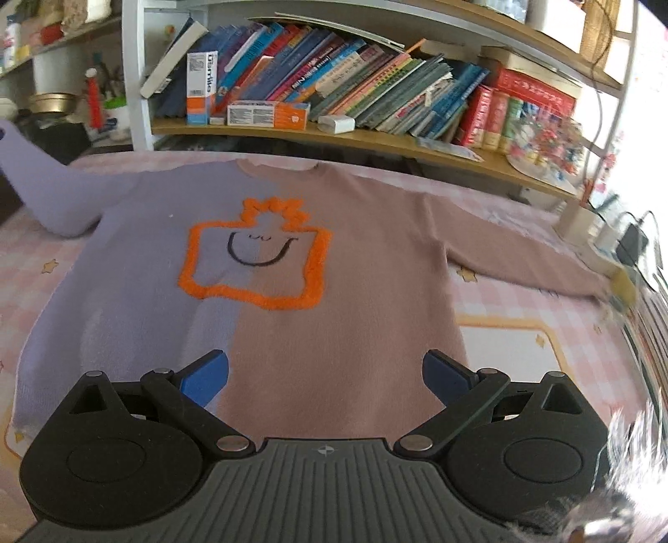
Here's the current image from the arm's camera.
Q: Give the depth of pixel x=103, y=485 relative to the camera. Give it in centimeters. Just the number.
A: 3.6
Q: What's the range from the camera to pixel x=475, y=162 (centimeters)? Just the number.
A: 49.4
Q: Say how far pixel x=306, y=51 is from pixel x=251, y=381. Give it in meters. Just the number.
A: 0.531
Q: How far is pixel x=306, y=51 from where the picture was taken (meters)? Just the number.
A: 0.444
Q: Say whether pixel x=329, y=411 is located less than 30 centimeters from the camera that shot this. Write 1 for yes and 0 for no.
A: 1
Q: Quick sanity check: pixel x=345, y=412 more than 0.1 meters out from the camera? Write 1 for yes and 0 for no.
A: 1
